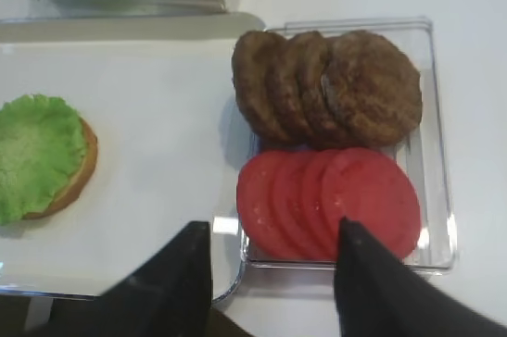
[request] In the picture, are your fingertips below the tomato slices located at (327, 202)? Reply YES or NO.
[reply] YES.
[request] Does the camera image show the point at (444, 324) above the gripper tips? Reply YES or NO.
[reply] NO.
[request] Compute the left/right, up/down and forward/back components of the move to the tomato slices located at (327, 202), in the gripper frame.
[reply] 0.037 m right, 0.066 m down, 0.162 m forward.
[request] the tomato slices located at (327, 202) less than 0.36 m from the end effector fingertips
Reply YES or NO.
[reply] YES.
